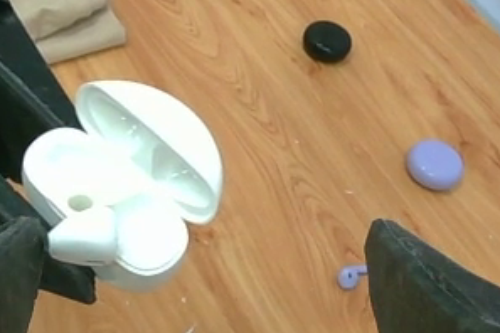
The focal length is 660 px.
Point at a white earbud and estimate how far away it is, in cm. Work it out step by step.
Location: (85, 239)
Endpoints: (49, 235), (117, 235)
Span in the image = 117 - 49 = 68 px
Actual span ≈ 1.7 cm
Depth = focal length · actual span / span in the image = 660 · 1.7 / 68 = 16.5 cm
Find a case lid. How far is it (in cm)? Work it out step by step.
Location: (137, 116)
Endpoints: (95, 81), (222, 194)
Span in the image = √((222 - 95)² + (194 - 81)²) = 170 px
Actual span ≈ 4.3 cm
Depth = focal length · actual span / span in the image = 660 · 4.3 / 170 = 16.7 cm
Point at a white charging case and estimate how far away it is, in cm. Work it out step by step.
Location: (143, 158)
Endpoints: (69, 128), (188, 230)
Span in the image = √((188 - 69)² + (230 - 128)²) = 157 px
Actual span ≈ 4.1 cm
Depth = focal length · actual span / span in the image = 660 · 4.1 / 157 = 17.2 cm
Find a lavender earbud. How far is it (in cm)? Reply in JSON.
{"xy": [349, 273], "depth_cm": 49.7}
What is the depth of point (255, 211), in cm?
52.7
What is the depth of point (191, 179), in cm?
16.2
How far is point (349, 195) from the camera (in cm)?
55.2
